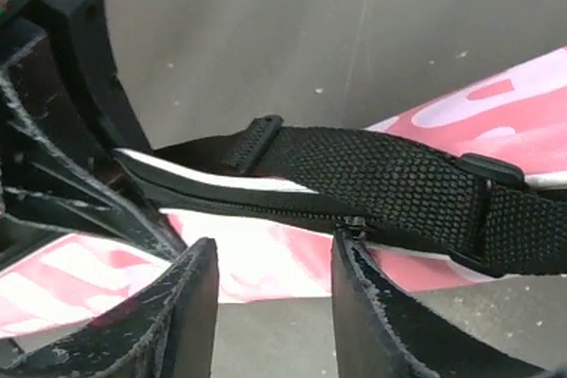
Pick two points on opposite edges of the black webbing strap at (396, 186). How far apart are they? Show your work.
Real size ≈ 2.9 cm
Opposite edges: (386, 242), (406, 140)
Size in the image = √((406 − 386)² + (242 − 140)²) = 104 px
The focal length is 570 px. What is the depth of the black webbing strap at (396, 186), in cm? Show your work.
Depth = focal length × real size ÷ size in the image = 570 × 2.9 ÷ 104 = 15.9 cm
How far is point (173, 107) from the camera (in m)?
0.458
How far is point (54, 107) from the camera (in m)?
0.193
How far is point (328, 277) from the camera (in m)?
0.202
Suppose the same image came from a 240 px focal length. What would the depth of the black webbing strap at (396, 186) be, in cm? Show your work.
Depth = focal length × real size ÷ size in the image = 240 × 2.9 ÷ 104 = 6.7 cm
